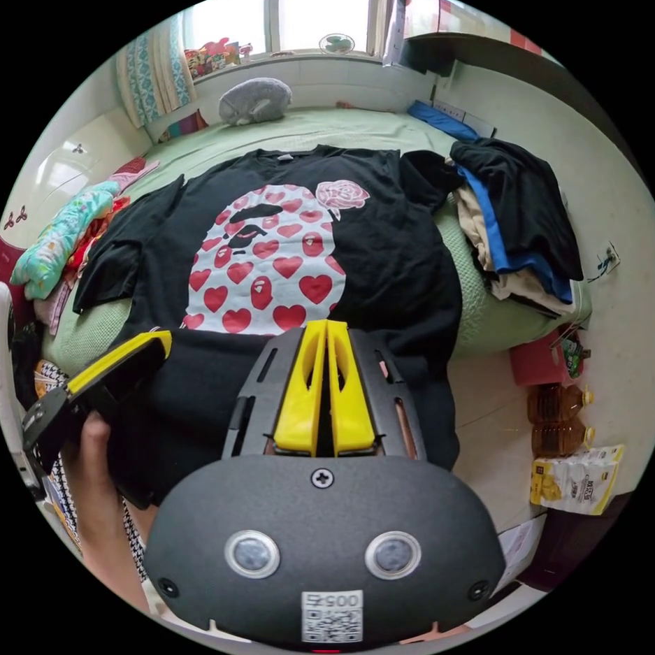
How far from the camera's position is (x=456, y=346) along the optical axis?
0.230 metres

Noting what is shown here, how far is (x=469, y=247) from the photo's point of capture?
23.3 cm

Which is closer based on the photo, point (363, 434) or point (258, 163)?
point (363, 434)

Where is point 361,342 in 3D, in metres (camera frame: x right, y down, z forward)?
(0.017, 0.007, 0.099)

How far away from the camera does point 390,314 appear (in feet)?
0.681

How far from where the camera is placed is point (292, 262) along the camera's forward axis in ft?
0.728

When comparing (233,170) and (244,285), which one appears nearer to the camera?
(244,285)

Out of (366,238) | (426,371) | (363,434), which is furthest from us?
(366,238)

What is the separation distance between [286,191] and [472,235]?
300 mm

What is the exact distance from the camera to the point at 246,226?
25.5 centimetres

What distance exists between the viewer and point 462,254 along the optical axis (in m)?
0.228

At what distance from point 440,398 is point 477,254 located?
0.215 metres

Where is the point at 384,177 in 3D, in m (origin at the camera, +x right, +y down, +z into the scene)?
(0.098, -0.262, 0.273)

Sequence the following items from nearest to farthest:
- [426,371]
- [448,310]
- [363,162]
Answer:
[426,371] → [448,310] → [363,162]

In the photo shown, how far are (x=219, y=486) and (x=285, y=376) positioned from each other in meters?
0.049

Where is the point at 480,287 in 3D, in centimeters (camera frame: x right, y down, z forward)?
(21.2, -5.6, 21.8)

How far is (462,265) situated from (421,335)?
131mm

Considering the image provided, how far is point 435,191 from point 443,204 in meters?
0.026

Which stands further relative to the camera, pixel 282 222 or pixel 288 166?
pixel 288 166

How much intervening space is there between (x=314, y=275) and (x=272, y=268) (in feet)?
0.171

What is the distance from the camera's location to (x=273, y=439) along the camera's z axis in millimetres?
60

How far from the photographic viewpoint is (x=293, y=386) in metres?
0.076

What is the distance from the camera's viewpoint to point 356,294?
209 millimetres
